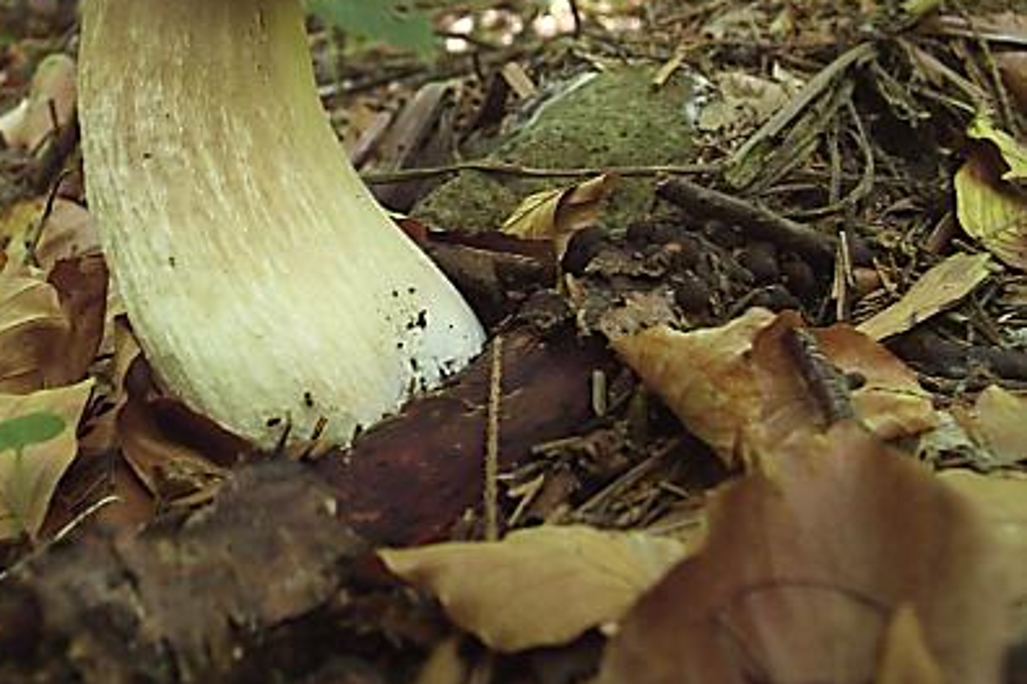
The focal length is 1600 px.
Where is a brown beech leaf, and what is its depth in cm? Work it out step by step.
Location: (768, 381)
Edge pixels: (617, 352), (926, 396)
Size in pixels = √((926 - 617)² + (396 - 352)²) = 312 px
Real size ≈ 5.6 cm
Depth = focal length · real size / size in pixels = 1600 · 5.6 / 312 = 28.7 cm
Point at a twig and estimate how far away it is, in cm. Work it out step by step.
Location: (539, 170)
Edge pixels: (365, 175), (718, 167)
Size in pixels = √((718 - 365)² + (175 - 167)²) = 353 px
Real size ≈ 8.9 cm
Depth = focal length · real size / size in pixels = 1600 · 8.9 / 353 = 40.3 cm
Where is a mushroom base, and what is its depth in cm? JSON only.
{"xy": [243, 172], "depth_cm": 34.1}
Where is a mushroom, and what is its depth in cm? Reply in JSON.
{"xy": [201, 3], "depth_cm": 34.3}
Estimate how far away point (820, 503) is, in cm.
23.6
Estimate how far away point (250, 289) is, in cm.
32.9
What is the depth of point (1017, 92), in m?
0.398
